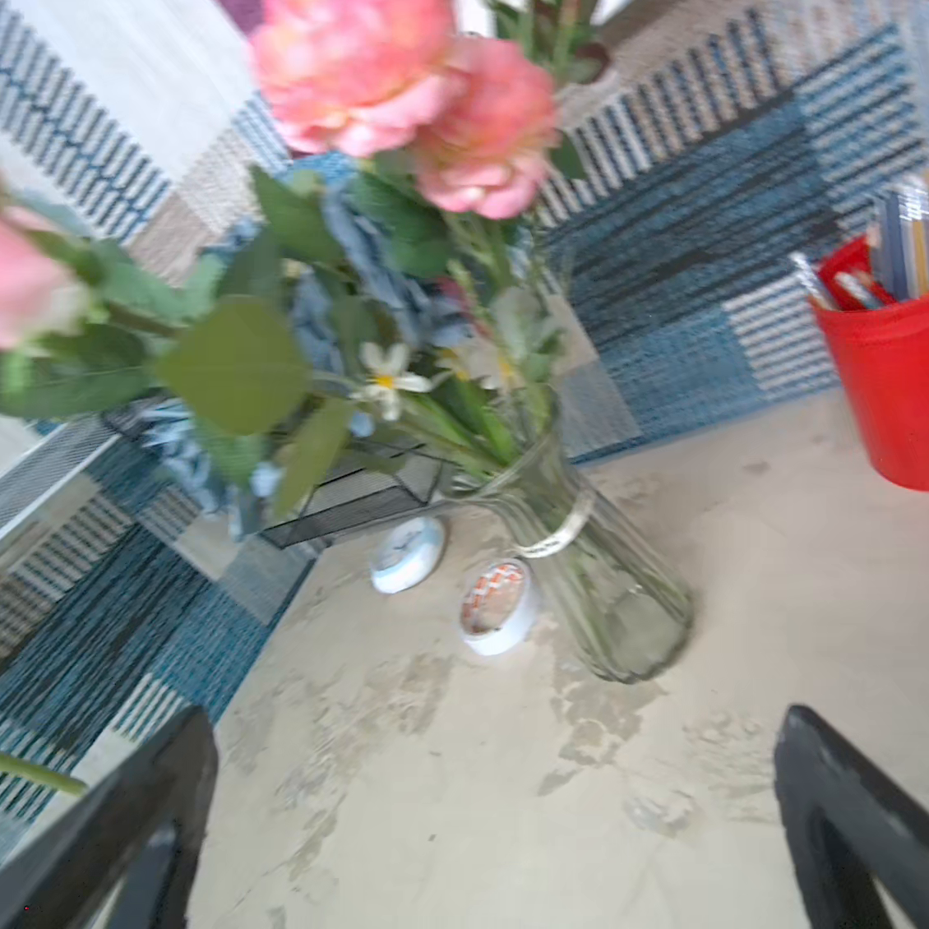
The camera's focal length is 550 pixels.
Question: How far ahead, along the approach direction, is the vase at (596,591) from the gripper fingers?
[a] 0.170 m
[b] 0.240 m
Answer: b

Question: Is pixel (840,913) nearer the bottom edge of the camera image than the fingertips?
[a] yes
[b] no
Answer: a

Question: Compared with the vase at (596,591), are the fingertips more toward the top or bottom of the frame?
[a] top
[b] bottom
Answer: b

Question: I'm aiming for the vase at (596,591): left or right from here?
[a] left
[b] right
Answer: b

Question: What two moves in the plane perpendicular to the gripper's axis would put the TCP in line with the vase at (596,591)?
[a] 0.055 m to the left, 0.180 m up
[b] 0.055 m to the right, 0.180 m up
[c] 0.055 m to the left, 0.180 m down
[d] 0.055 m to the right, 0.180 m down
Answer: d

